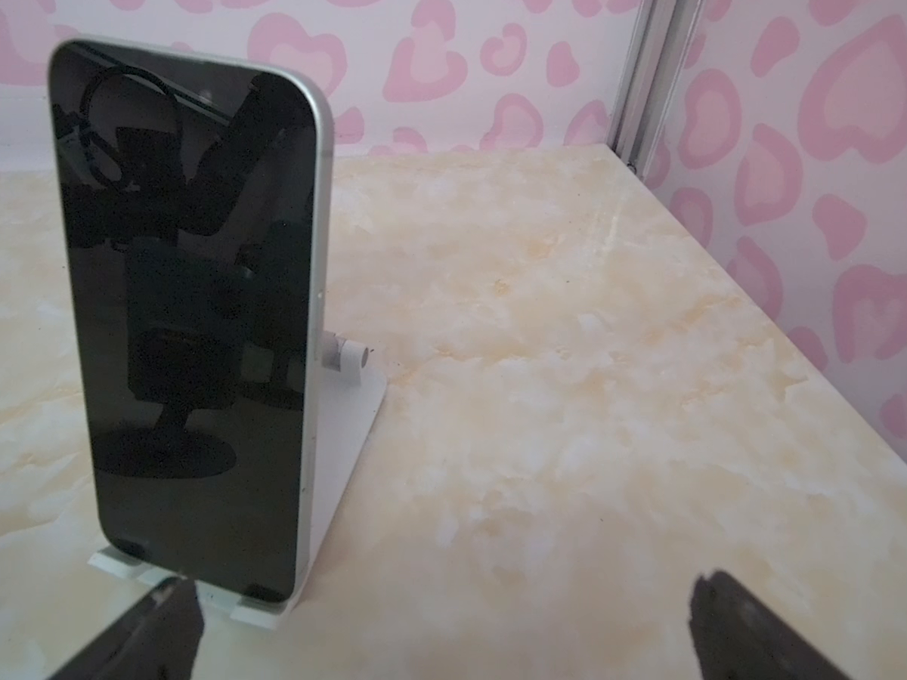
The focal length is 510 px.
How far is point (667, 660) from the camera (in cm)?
17.2
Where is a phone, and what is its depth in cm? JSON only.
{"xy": [192, 140], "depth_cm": 11.6}
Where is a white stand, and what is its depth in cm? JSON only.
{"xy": [353, 383], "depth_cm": 23.5}
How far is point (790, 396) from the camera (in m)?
0.259
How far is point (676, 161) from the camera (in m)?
0.452
